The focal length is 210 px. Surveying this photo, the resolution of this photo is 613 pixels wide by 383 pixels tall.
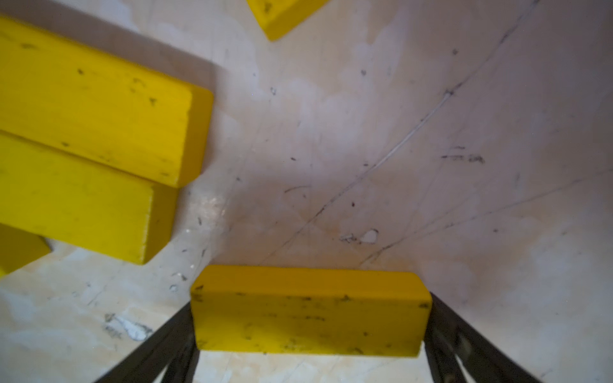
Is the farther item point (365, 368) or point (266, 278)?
point (365, 368)

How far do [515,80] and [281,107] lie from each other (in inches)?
3.28

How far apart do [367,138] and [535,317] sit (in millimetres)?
115

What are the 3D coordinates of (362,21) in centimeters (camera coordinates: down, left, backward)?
(-5.2, -1.9, -7.1)

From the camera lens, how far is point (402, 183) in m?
0.085

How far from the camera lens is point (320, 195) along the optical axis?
86mm

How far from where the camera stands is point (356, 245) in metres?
0.092

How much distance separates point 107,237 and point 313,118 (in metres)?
0.084

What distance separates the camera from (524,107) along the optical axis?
0.078m

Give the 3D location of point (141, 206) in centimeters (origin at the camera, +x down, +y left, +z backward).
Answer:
(0.5, 5.7, -7.4)

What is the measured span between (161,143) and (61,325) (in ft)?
0.349

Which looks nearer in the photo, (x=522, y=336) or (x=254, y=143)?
(x=254, y=143)

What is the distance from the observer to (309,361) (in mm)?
108

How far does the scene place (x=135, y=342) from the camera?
0.104m

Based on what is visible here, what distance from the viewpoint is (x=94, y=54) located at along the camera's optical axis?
0.204 ft

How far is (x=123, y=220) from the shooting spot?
0.247 ft

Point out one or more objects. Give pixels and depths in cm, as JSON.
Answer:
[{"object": "yellow block", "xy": [308, 319], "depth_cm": 8.2}]
